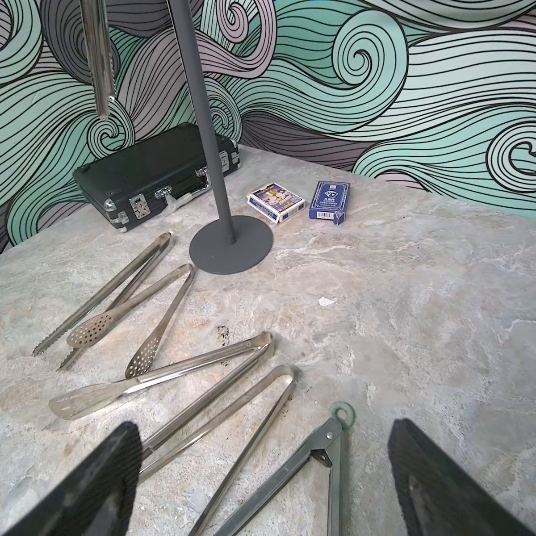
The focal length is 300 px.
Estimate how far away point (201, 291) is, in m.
0.45
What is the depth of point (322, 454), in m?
0.28
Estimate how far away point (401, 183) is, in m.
0.60
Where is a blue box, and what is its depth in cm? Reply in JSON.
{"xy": [329, 199], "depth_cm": 55.0}
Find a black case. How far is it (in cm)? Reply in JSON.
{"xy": [127, 183], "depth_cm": 57.2}
